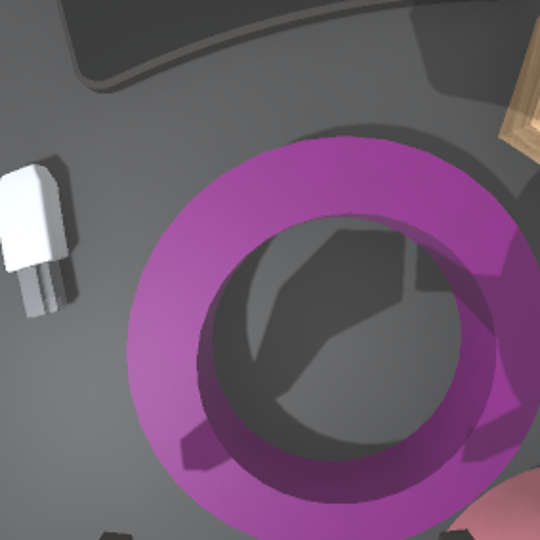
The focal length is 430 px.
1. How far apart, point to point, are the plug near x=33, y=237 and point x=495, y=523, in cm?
17.1cm
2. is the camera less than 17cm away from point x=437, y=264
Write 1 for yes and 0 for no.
1
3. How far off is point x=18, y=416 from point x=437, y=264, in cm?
14.8cm
